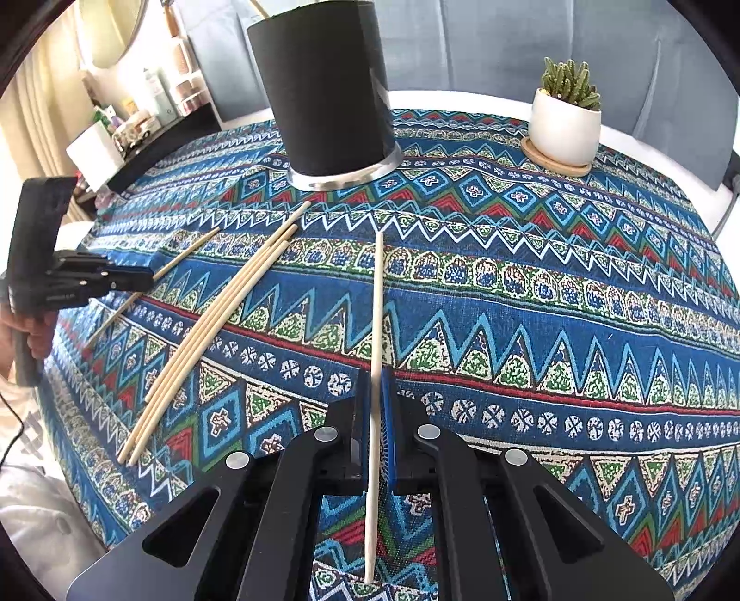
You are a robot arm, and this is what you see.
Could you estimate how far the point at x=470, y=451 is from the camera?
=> Estimated at 2.7 in.
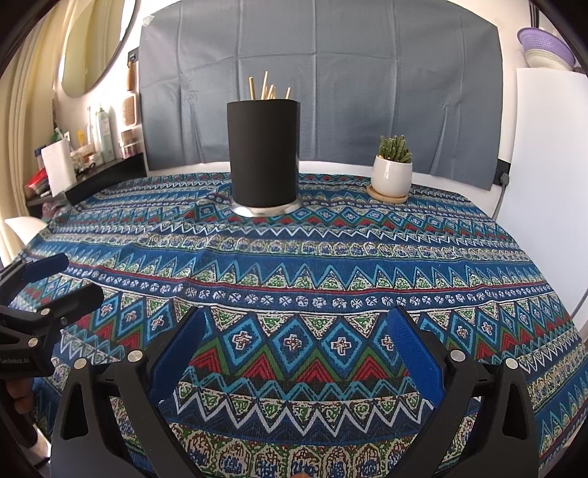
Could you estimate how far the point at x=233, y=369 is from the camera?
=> Estimated at 5.1 in.
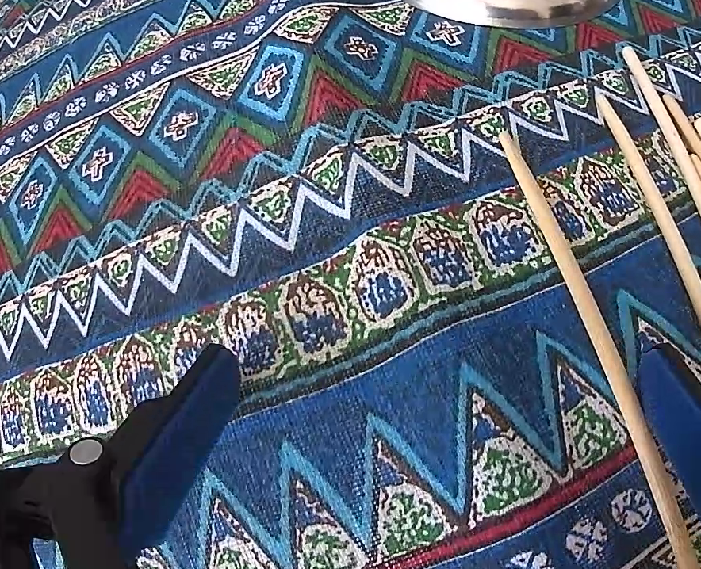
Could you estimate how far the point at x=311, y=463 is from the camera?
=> Estimated at 4.5 in.
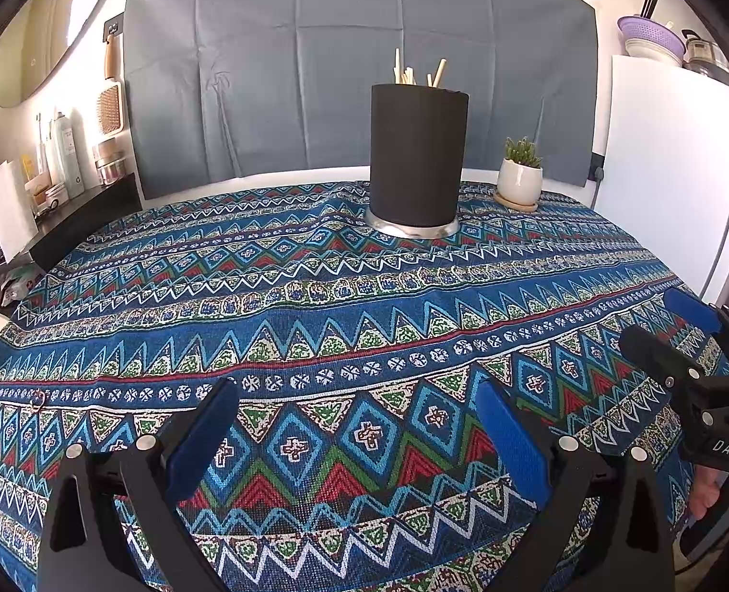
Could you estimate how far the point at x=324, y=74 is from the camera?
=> Estimated at 17.4 in.
